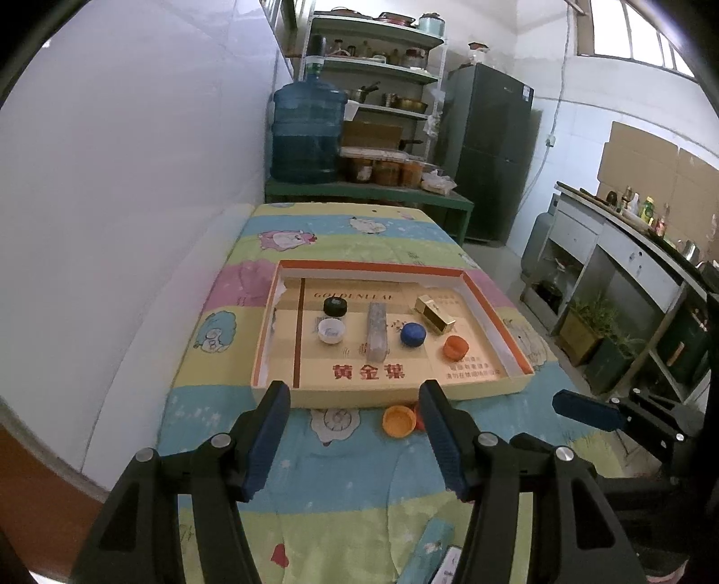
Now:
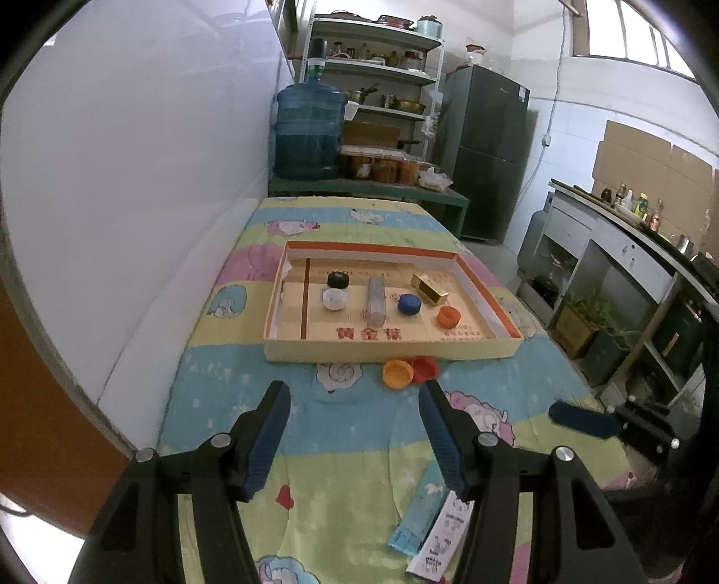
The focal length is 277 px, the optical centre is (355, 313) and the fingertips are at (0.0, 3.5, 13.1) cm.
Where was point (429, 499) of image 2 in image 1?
[428, 558]
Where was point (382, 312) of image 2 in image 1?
[383, 346]
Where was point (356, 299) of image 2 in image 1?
[354, 330]
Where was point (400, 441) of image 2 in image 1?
[399, 497]
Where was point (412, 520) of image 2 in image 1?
[410, 577]
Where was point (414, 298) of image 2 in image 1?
[419, 328]
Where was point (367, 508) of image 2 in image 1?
[364, 566]
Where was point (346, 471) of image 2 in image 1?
[342, 530]
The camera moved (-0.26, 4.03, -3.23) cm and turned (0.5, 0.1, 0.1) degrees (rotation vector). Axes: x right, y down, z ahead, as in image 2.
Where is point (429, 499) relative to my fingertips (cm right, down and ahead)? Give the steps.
Match in image 1: (428, 558)
Lens distortion: too large to triangulate
Depth ≈ 16.8 cm
Right of the camera ≈ 5.5 cm
Down from the camera ≈ 14.0 cm
Offset = (right, down, depth) − fingertips = (5.5, 14.0, 16.8) − (0.0, 3.5, 13.1) = (5.5, 10.5, 3.7) cm
If I closed now, would that point be between the fingertips? no
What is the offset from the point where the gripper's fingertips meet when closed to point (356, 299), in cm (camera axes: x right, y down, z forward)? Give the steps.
Match in image 1: (354, 330)
Lens distortion: small
With the camera's turn undone = (354, 330) rotated by (-0.5, -0.1, -0.1) degrees = (354, 332)
Shift in y = 332 − 299 = 33 px
Pixels from centre = 332 − 313 = 19 px
Depth = (focal length × move down − pixels from centre × move ahead) ÷ shift = (277 × 4.03 − 19 × (-3.23)) ÷ 33 = (1116.31 − (-61.37)) ÷ 33 = 1177.68 ÷ 33 = 35.7 cm
Right of the camera = (x − centre x) × depth ÷ focal length = (356 − 355) × 35.7 ÷ 277 = 0.1 cm
Down from the camera = (y − centre y) × depth ÷ focal length = (299 − 313) × 35.7 ÷ 277 = -1.8 cm
Offset = (right, down, depth) − fingertips = (0.1, -1.8, 35.7) − (0.0, 3.5, 13.1) = (0.1, -5.3, 22.6) cm
If I closed now, would that point be between the fingertips? no
